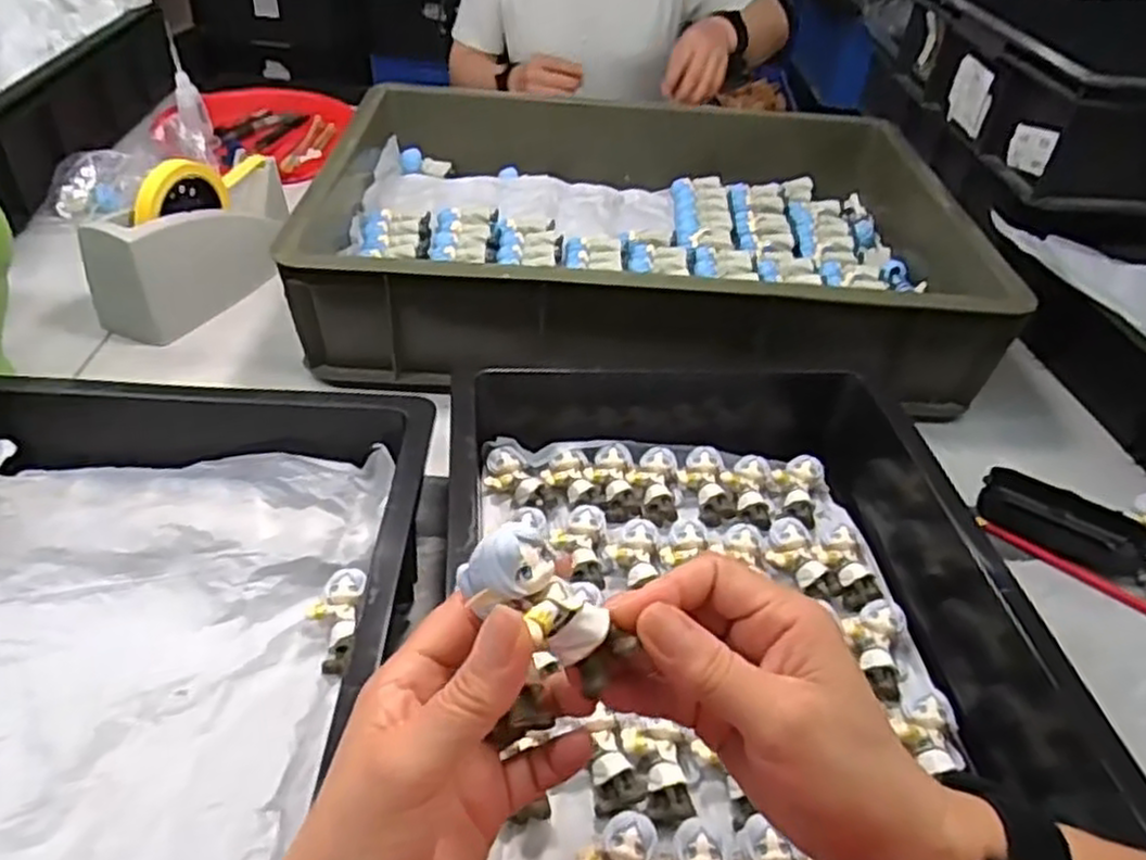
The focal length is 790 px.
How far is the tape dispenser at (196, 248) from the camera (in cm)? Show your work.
Edges: (90, 293), (289, 215)
Physical span ≈ 19.5 cm
Apparent span = √((289 − 90)² + (293 − 215)²) = 214 px
Distance = focal length × physical span / apparent span = 790 × 19.5 / 214 = 72.0 cm
